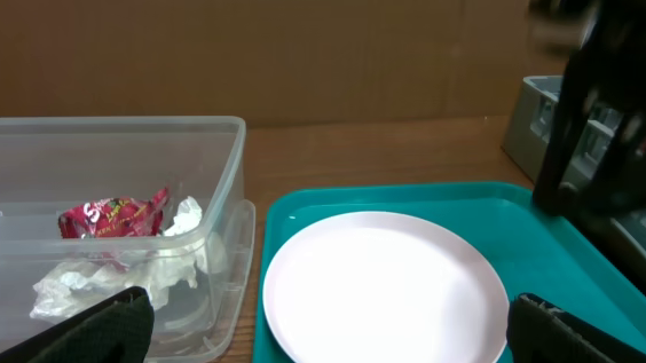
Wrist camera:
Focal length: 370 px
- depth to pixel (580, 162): 37cm
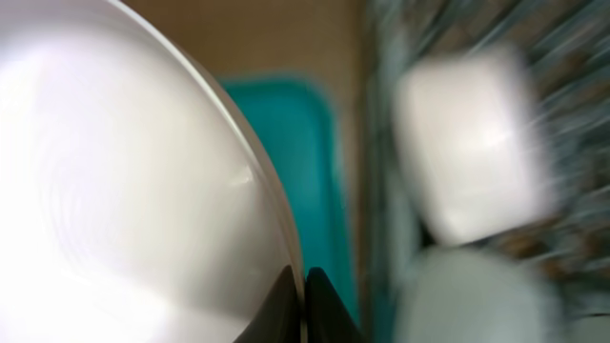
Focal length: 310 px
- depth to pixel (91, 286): 12cm
